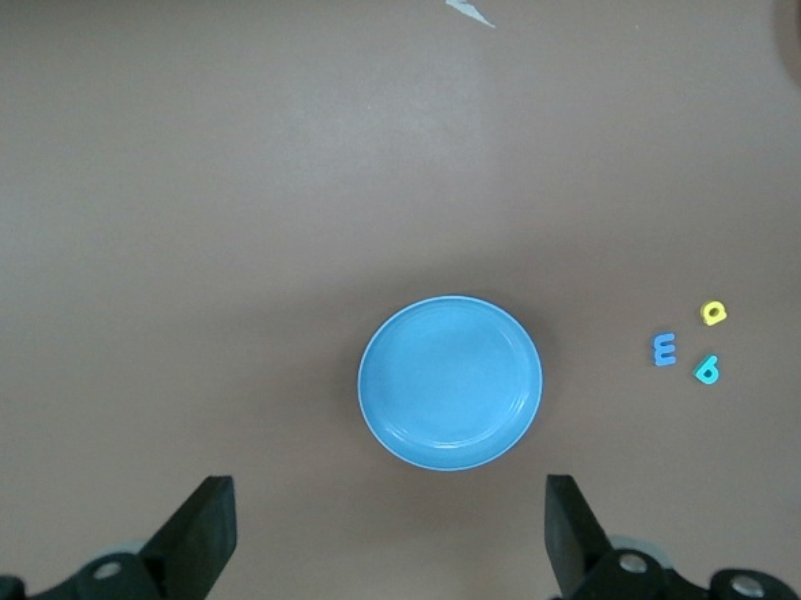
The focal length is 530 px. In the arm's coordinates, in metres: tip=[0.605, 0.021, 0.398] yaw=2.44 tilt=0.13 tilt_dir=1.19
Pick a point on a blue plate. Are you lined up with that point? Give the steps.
Blue plate: at (448, 383)
Where the gripper would land: (399, 267)
Error right in the picture ≈ 0.051 m
Error up in the picture ≈ -0.130 m
Picture right, in the arm's axes = (cos(yaw), sin(yaw)) = (cos(2.44), sin(2.44)) = (-0.764, 0.645)
Picture up, in the arm's axes = (-sin(yaw), cos(yaw)) = (-0.645, -0.764)
Move = error right × picture right + error up × picture up = 0.051 × (-0.764, 0.645) + (-0.130) × (-0.645, -0.764) = (0.045, 0.132) m
New position = tip + move = (0.605, 0.021) + (0.045, 0.132) = (0.650, 0.153) m
Length of the move = √(0.045² + 0.132²) = 0.139 m
Lined up (within 0.02 m)? 0.139 ≥ 0.02, so no
